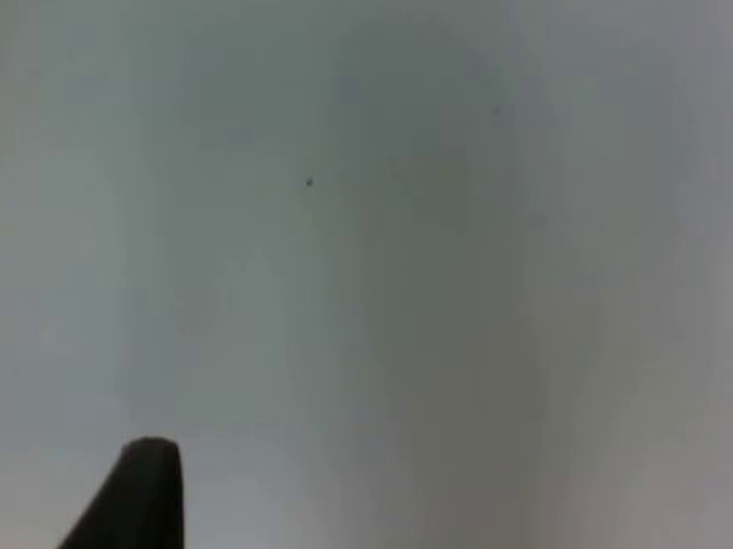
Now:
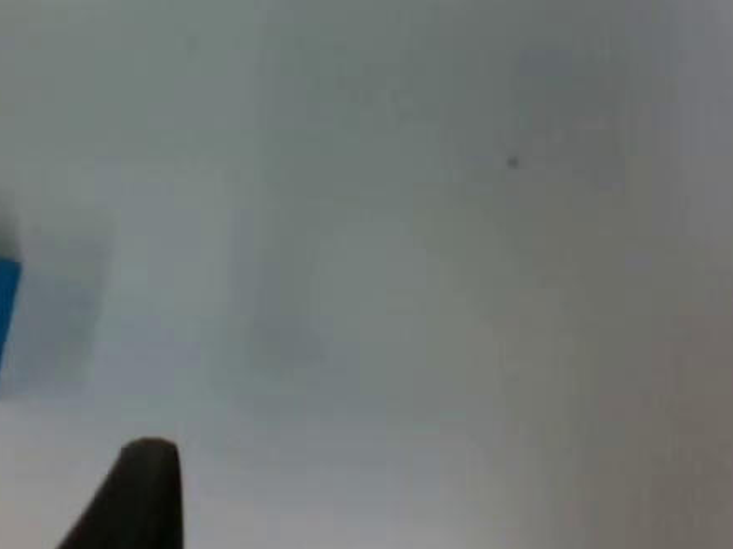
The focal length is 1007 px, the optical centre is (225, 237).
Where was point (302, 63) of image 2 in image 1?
[93, 91]
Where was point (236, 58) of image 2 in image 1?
[24, 89]
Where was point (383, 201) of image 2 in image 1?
[184, 225]
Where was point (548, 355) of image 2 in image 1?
[353, 367]
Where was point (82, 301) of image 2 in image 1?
out of view
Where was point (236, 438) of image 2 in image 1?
[49, 483]
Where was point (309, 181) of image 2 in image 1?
[108, 210]
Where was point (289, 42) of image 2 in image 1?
[78, 69]
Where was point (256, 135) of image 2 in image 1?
[50, 166]
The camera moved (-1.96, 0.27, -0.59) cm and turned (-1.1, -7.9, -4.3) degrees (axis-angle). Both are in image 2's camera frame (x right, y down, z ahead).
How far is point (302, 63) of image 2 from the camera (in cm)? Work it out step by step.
Match in image 1: (93, 91)
Lens distortion: small
With the camera's turn undone = (93, 91) rotated by (1.1, 7.9, 4.3) degrees = (244, 68)
Parallax in x = 244 - 302 = -58 px
Pixels from centre = 244 - 225 = 19 px
Depth = (focal length × move right - pixels from centre × move ahead) / parallax = (1007 × (-1.96) - 19 × (-0.59)) / (-58) = (-1973.72 - (-11.21)) / (-58) = -1962.51 / (-58) = 33.8 cm
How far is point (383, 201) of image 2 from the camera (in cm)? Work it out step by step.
Match in image 1: (184, 225)
Lens distortion: small
With the camera's turn undone = (184, 225) rotated by (1.1, 7.9, 4.3) degrees = (325, 208)
Parallax in x = 325 - 383 = -58 px
Pixels from centre = 325 - 225 = 100 px
Depth = (focal length × move right - pixels from centre × move ahead) / parallax = (1007 × (-1.96) - 100 × (-0.59)) / (-58) = (-1973.72 - (-59)) / (-58) = -1914.72 / (-58) = 33.0 cm
